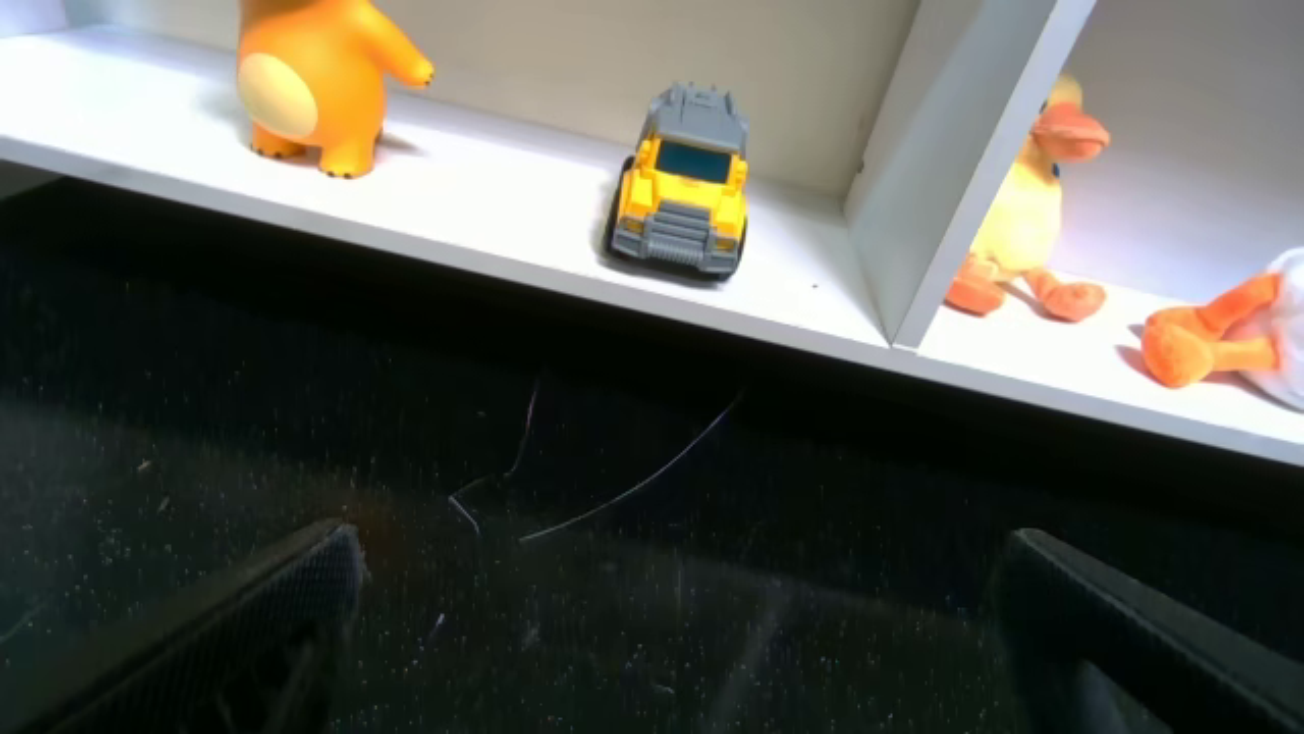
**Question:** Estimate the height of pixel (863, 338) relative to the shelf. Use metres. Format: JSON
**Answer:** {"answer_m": 0.000}

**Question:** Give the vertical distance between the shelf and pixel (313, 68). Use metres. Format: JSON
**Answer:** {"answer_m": 0.052}

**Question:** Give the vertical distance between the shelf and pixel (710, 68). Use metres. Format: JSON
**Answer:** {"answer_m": 0.060}

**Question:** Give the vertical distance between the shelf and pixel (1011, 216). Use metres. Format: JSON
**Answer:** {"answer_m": 0.047}

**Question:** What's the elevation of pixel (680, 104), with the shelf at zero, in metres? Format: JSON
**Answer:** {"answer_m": 0.068}

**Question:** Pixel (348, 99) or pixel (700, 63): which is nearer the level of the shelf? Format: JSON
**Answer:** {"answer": "pixel (348, 99)"}

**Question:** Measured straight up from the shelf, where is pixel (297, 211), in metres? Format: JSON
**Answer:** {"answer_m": 0.000}

